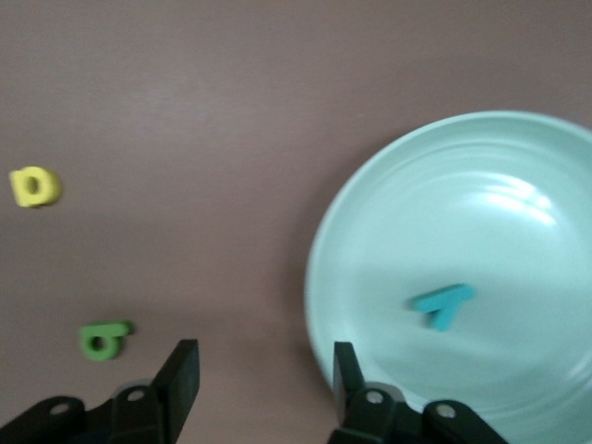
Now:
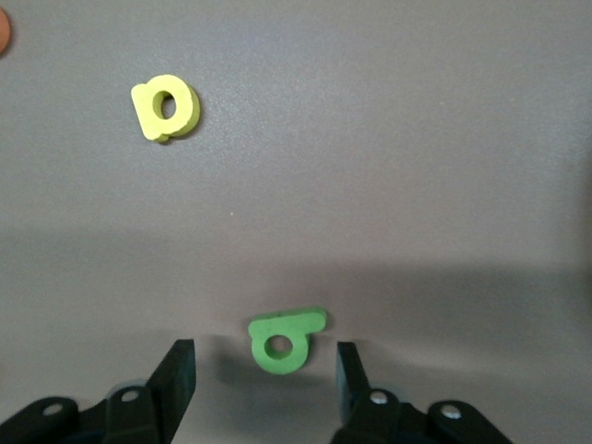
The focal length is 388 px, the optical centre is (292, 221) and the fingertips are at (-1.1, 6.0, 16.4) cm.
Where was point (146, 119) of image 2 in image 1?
[19, 194]
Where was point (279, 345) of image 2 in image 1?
[97, 343]
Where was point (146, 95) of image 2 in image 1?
[18, 178]
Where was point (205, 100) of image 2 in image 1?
[65, 179]
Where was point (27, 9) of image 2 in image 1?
out of view
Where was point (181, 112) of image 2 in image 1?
[44, 190]
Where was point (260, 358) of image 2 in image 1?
[83, 350]
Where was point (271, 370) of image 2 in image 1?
[91, 358]
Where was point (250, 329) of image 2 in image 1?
[77, 332]
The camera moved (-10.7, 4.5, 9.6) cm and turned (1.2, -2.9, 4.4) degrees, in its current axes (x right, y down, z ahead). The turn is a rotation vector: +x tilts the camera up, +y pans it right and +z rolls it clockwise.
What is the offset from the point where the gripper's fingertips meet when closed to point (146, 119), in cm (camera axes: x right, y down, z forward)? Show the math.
Same point in image 1: (19, 194)
Lens distortion: small
Without the rotation = (19, 194) rotated by (-1.2, 2.9, -4.4) degrees = (47, 222)
Disparity in y = 222 − 119 = 103 px
Pixels from centre = 222 − 221 = 1 px
Depth = (focal length × move down − pixels from centre × move ahead) ÷ disparity = (388 × 4.5 − 1 × 9.6) ÷ 103 = (1746 − 9.6) ÷ 103 = 1736.4 ÷ 103 = 16.9 cm
Right of the camera = (x − centre x) × depth ÷ focal length = (146 − 292) × 16.9 ÷ 388 = -6.4 cm
Down from the camera = (y − centre y) × depth ÷ focal length = (119 − 221) × 16.9 ÷ 388 = -4.4 cm
Offset = (right, down, depth) − fingertips = (-6.4, -4.4, 16.9) − (-1.1, 6.0, 16.4) = (-5.3, -10.4, 0.5) cm
If I closed now, would that point be between the fingertips? no
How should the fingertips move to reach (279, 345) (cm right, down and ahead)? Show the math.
Same point in image 1: (97, 343)
Lens distortion: small
Without the rotation = (97, 343) rotated by (-1.2, 2.9, -4.4) degrees = (130, 363)
Disparity in x = 130 − 279 = -149 px
Pixels from centre = 130 − 292 = -162 px
Depth = (focal length × move right − pixels from centre × move ahead) ÷ disparity = (388 × (-10.7) − (-162) × 9.6) ÷ (-149) = (-4151.6 − (-1555.2)) ÷ (-149) = -2596.4 ÷ (-149) = 17.4 cm
Right of the camera = (x − centre x) × depth ÷ focal length = (279 − 292) × 17.4 ÷ 388 = -0.6 cm
Down from the camera = (y − centre y) × depth ÷ focal length = (345 − 221) × 17.4 ÷ 388 = 5.6 cm
Offset = (right, down, depth) − fingertips = (-0.6, 5.6, 17.4) − (-1.1, 6.0, 16.4) = (0.5, -0.4, 1.0) cm
If I closed now, would that point be between the fingertips? maybe
